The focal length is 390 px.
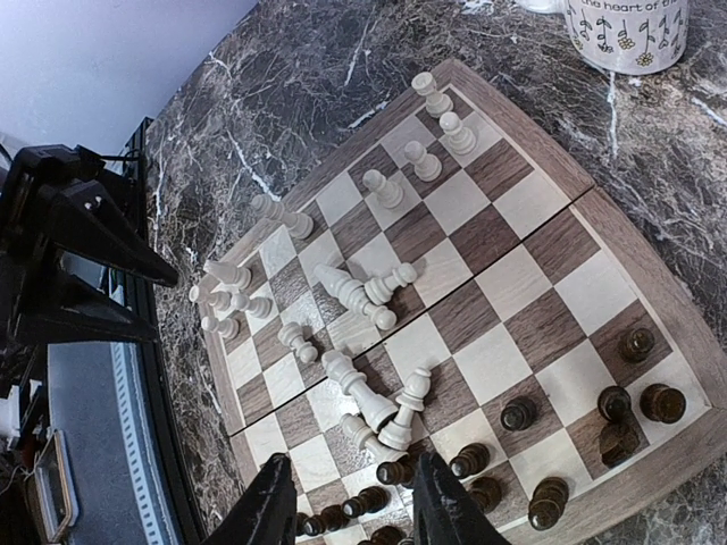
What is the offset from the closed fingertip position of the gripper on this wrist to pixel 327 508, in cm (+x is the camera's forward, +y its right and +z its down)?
(10.4, -1.5, 8.4)

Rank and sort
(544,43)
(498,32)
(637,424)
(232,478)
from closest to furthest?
(637,424)
(544,43)
(498,32)
(232,478)

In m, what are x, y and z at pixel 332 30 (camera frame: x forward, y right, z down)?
(0.375, -0.023, -0.271)

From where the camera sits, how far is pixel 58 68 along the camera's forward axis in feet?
1.60

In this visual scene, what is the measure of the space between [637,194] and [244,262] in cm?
27.7

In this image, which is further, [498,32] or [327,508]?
[498,32]

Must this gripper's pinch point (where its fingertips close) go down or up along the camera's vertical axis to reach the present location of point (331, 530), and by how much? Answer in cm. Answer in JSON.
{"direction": "down", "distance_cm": 9.3}

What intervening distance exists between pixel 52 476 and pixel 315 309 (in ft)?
2.23

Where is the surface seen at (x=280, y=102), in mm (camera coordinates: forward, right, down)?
(384, -78, -182)

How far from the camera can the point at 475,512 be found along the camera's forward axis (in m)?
0.06

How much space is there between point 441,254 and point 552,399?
96 millimetres

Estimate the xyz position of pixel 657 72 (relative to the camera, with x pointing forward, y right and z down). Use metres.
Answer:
(0.176, 0.198, -0.131)

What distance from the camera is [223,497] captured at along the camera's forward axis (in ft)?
0.93

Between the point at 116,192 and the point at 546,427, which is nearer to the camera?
the point at 546,427

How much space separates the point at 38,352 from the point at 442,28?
96.5cm

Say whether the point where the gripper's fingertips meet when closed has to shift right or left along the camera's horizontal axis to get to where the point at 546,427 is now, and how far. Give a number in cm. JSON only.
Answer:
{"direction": "right", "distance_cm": 8.9}

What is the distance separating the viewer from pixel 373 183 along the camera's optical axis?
218 mm

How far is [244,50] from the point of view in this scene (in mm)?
482

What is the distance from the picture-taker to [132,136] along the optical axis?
0.66m

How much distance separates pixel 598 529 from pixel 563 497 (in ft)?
0.10

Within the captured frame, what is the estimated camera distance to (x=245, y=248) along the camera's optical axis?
30.6cm

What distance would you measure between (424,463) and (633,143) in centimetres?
21.6

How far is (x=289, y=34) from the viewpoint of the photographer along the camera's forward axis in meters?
0.42

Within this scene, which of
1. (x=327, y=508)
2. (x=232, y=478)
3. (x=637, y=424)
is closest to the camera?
(x=637, y=424)

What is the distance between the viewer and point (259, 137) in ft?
1.26

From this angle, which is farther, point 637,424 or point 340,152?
point 340,152

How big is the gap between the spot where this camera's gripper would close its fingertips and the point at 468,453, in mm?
86
